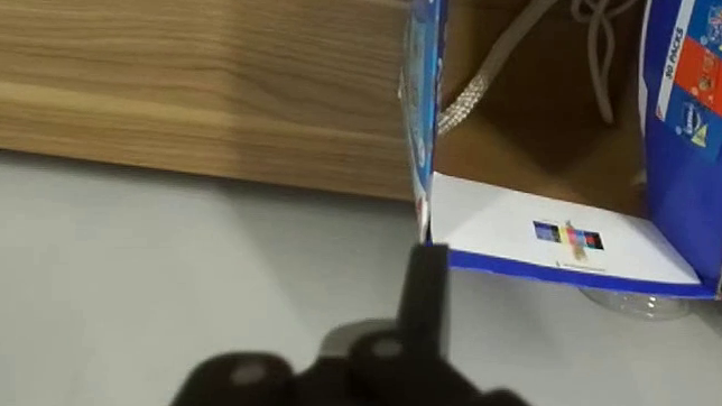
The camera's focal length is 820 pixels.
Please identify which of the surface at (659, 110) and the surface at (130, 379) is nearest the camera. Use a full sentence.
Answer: From the camera's viewpoint, the closer of the surface at (659, 110) and the surface at (130, 379) is the surface at (659, 110).
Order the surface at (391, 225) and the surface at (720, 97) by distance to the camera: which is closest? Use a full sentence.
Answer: Looking at the surface at (391, 225) and the surface at (720, 97), the camera sits closer to the surface at (720, 97).
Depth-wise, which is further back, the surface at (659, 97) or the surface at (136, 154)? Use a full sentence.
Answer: Between the surface at (659, 97) and the surface at (136, 154), the more distant from the lens is the surface at (136, 154).
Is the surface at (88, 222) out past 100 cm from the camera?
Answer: no
